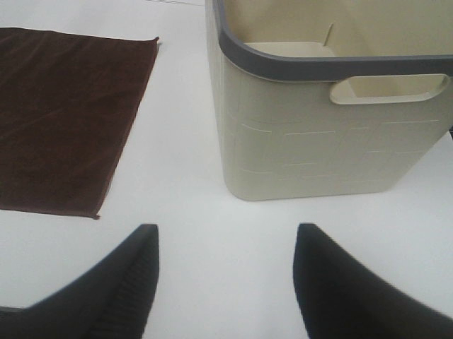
Question: Left or right: where is the towel at (64, 114) relative to the jaws?
Answer: left

Question: Report the distance the towel at (64, 114) lies ahead of the fingertips along the gripper's heading. [centimetres] Leave out the unit.
Answer: 37.1

